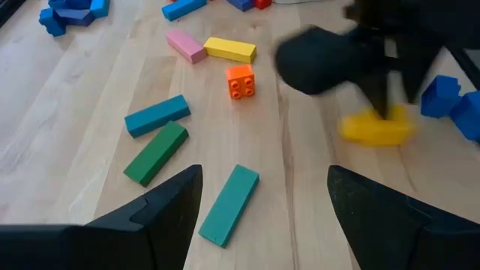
### To avoid crossing, the arm entering from the image's left edge should take which object, the yellow brick seen at (222, 48) or the green bar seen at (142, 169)?
A) the yellow brick
B) the green bar
B

### If a robot asked for the item further right, in the camera's view, chose wrongly, which did it take, the yellow brick seen at (222, 48) or the green bar?
A) the green bar
B) the yellow brick
A

